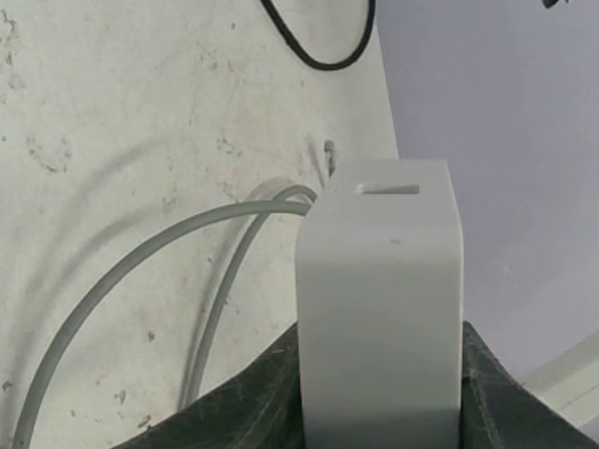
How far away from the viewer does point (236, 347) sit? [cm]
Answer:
46.9
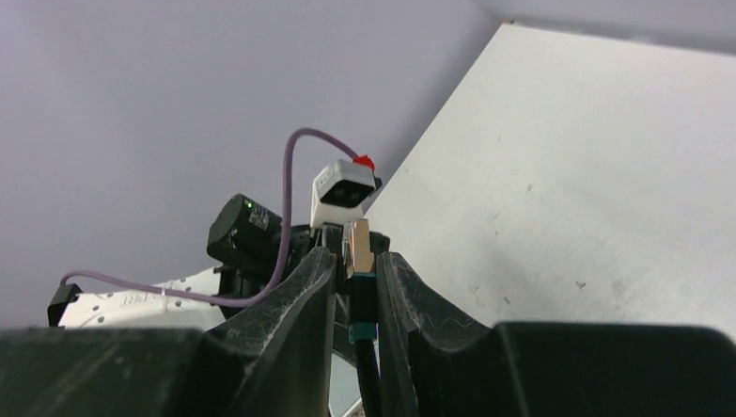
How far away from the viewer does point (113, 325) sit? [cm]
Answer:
43.5
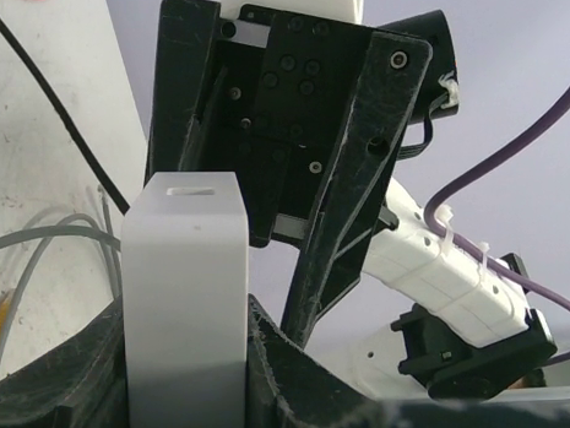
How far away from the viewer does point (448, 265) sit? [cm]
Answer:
40.0
